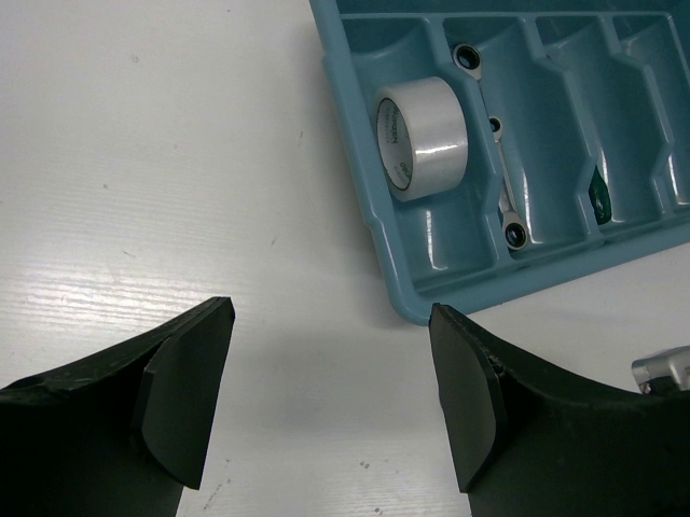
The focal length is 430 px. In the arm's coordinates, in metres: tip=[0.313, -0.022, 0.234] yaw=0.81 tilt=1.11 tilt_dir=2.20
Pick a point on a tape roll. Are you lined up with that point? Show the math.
Tape roll: at (421, 119)
Going straight down, the gripper lands at: (249, 331)
Offset right in the image ≈ 0.109 m
Offset up in the image ≈ 0.160 m
Image right, in the arm's axes = (cos(yaw), sin(yaw)) = (cos(0.81), sin(0.81)) = (0.689, 0.724)
Image up, in the arm's axes = (-sin(yaw), cos(yaw)) = (-0.724, 0.689)
Move = offset right × image right + offset up × image up = 0.109 × (0.689, 0.724) + 0.160 × (-0.724, 0.689) = (-0.041, 0.189) m
Target = tip + move = (0.313, -0.022) + (-0.041, 0.189) = (0.272, 0.167) m
Distance to move = √((-0.041)² + 0.189²) = 0.193 m
Lined up (within 0.02 m)? 0.193 ≥ 0.02, so no
